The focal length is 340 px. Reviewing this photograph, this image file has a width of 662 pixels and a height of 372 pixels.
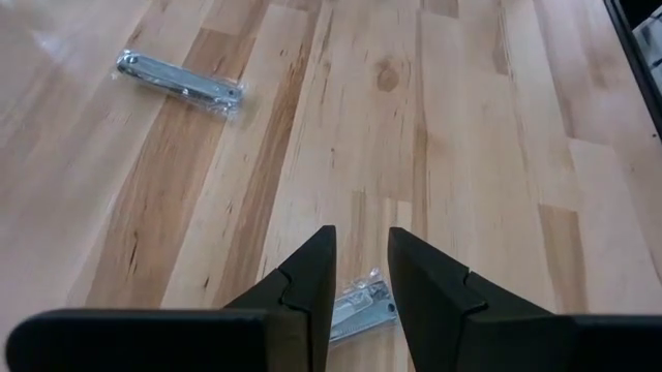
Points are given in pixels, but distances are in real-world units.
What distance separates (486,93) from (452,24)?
0.086 meters

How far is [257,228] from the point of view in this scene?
0.196 m

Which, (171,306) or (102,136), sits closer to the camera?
(171,306)

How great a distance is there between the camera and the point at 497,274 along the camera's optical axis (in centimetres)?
20.8

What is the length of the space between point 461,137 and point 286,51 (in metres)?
0.153

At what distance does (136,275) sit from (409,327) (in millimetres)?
151

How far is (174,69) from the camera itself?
0.732ft

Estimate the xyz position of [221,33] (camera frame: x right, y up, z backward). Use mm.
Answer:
(-88, 122, -262)

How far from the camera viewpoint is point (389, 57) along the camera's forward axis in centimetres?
28.1

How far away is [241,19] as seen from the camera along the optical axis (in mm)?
273

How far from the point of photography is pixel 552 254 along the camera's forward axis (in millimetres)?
221

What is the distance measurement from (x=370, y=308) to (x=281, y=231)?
0.218ft

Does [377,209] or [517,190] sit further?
[517,190]

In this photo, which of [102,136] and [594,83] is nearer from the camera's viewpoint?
[102,136]

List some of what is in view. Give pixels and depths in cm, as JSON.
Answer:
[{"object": "silvery sachet", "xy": [357, 309], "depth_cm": 18.0}]

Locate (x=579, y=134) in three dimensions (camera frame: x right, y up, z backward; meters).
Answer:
(0.207, 0.045, -0.278)

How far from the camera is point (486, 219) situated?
0.225 m

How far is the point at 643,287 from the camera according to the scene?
22.1 centimetres
